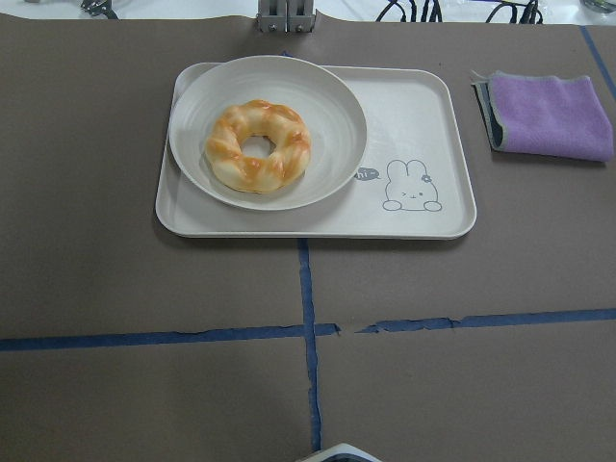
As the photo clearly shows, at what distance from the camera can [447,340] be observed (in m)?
0.388

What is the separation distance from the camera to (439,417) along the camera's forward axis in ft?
1.174

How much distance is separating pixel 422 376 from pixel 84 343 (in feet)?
0.917

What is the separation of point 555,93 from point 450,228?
0.767 ft

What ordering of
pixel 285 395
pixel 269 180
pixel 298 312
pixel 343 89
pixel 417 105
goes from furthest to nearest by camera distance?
pixel 417 105
pixel 343 89
pixel 269 180
pixel 298 312
pixel 285 395

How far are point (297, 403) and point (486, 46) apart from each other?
19.43 inches

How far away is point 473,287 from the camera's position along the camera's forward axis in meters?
0.413

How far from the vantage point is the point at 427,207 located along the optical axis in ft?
1.472

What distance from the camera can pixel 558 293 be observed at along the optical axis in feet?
1.365

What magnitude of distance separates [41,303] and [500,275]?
0.409 metres

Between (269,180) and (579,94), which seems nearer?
(269,180)

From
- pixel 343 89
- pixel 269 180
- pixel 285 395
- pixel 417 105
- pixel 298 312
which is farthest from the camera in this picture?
pixel 417 105

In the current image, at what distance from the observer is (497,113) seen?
50.4 cm

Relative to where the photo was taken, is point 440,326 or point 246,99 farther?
point 246,99

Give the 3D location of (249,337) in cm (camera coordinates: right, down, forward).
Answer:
(-5.0, 8.8, 37.8)

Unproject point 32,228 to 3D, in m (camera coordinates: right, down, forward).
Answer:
(-0.254, -0.005, 0.411)

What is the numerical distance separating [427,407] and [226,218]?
241mm

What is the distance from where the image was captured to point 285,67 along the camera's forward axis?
497mm

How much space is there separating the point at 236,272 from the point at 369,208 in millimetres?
144

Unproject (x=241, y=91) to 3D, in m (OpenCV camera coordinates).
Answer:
(-0.074, -0.156, 0.493)

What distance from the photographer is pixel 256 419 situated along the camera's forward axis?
1.142 ft

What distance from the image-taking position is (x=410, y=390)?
36.6 cm

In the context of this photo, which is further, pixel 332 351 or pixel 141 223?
pixel 141 223
